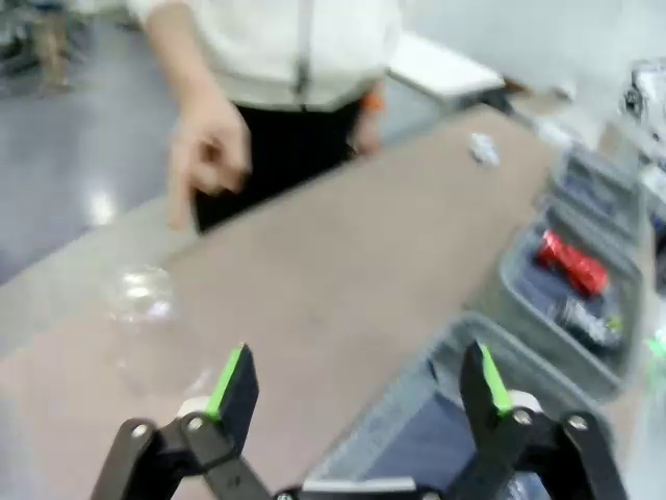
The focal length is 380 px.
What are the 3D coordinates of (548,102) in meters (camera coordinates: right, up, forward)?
(1.263, 0.921, 1.888)

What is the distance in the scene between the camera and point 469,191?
62.8 centimetres

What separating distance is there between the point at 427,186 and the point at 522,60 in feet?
10.513

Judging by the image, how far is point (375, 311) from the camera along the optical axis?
0.415 meters

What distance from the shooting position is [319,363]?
0.359 meters

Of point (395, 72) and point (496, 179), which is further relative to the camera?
point (395, 72)

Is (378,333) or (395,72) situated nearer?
(378,333)

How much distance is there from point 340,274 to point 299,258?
0.053 m

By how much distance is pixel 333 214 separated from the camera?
51.3 cm

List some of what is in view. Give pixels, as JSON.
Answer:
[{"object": "clear plastic cup", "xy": [141, 297]}]

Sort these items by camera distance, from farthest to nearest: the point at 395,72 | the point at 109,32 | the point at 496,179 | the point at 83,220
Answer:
the point at 109,32, the point at 83,220, the point at 395,72, the point at 496,179

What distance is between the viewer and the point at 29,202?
5.006ft

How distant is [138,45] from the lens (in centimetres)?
322.5

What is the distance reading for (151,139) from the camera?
6.731ft

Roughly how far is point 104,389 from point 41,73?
13.315 feet

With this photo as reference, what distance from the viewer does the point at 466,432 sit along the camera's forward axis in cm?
32.7

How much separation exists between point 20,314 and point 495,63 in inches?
156.42

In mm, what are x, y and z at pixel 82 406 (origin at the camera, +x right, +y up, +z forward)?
(-233, -137, 269)
